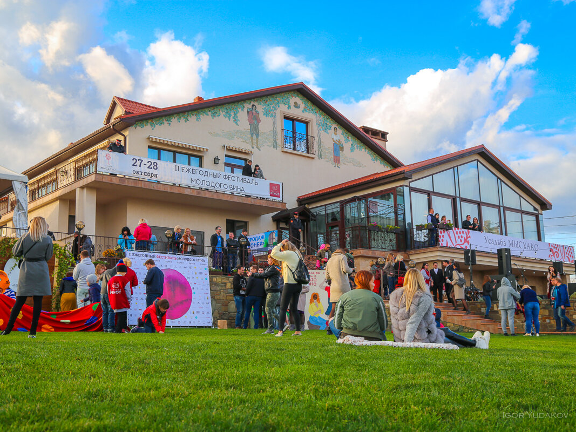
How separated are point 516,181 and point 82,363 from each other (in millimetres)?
29750

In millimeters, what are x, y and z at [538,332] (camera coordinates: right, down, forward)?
(7363, 3420, 16061)

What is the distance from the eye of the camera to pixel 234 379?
4.09m

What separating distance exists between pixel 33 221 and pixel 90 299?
500 cm

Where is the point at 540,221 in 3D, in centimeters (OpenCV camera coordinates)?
(1445, 29, 3132)

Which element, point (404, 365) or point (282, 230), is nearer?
point (404, 365)

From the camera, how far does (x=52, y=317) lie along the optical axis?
1076 cm

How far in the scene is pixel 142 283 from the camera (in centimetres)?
1407

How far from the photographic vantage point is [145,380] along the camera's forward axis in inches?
154

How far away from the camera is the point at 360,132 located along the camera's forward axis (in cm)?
3066

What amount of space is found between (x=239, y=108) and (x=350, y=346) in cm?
2043

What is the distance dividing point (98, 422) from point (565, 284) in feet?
58.0

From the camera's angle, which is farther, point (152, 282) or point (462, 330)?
point (462, 330)

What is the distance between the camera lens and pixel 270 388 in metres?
3.81

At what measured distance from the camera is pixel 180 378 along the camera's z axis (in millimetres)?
4077

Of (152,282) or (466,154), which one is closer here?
(152,282)

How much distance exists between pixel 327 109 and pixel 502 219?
11112 mm

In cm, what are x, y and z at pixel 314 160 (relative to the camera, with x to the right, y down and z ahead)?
(140, -293, 2866)

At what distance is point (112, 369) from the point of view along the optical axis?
4367 mm

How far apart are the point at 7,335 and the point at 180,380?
5610 millimetres

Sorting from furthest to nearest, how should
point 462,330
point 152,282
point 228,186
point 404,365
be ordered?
1. point 228,186
2. point 462,330
3. point 152,282
4. point 404,365

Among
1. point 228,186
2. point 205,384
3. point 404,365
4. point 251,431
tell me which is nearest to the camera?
point 251,431

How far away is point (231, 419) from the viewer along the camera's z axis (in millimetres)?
2933
